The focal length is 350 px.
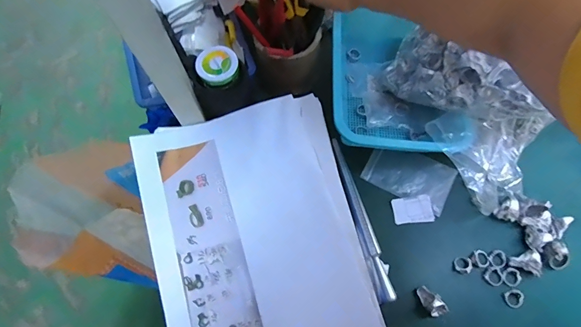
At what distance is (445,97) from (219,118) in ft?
1.00

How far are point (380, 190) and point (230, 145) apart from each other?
0.23m

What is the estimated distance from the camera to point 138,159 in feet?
1.37

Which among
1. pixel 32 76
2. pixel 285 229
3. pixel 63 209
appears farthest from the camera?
pixel 32 76

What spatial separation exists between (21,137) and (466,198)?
1.58 m

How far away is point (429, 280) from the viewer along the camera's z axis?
0.47m

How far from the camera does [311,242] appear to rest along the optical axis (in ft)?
1.27

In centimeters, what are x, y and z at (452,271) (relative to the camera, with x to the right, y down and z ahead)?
(21.8, 14.5, 47.4)

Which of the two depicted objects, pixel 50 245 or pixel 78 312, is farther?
pixel 78 312

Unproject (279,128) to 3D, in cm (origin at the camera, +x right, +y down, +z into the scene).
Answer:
(-1.3, -4.3, 43.2)

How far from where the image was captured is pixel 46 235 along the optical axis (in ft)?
2.18

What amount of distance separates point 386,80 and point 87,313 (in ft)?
3.96

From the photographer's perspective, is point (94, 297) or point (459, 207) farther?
point (94, 297)

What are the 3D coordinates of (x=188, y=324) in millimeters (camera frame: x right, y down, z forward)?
(-108, 170, 372)

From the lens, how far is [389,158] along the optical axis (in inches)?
21.10

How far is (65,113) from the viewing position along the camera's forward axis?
4.626ft

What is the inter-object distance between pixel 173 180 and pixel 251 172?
0.308ft

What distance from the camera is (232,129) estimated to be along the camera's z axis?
1.449ft

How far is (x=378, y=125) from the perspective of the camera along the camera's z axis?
527 mm

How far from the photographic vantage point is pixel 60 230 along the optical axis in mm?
723

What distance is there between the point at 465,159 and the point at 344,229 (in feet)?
0.66

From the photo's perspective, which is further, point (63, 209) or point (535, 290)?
point (63, 209)

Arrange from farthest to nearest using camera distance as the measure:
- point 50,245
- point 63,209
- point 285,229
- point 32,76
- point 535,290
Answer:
point 32,76
point 63,209
point 50,245
point 535,290
point 285,229
